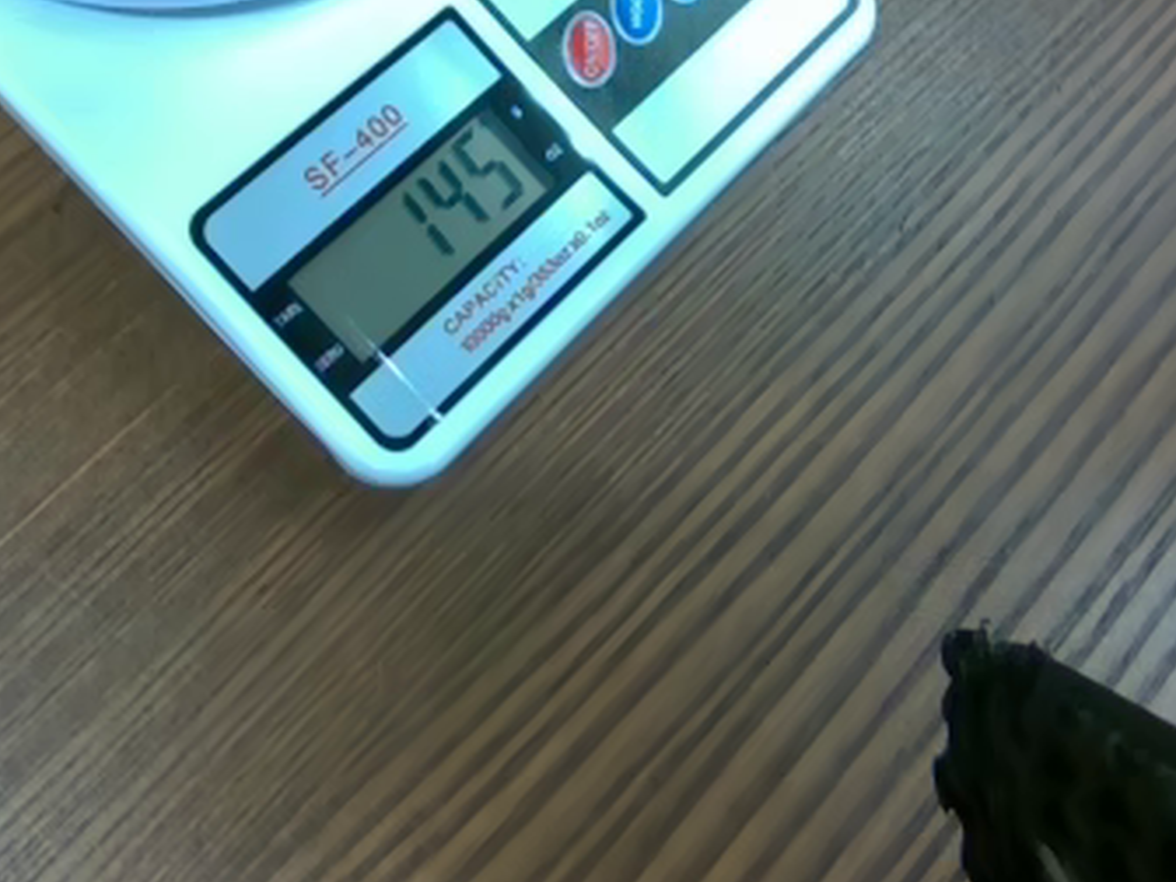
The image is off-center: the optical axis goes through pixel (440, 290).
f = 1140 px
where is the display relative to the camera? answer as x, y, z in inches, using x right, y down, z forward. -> [0.3, -0.8, 8.4]
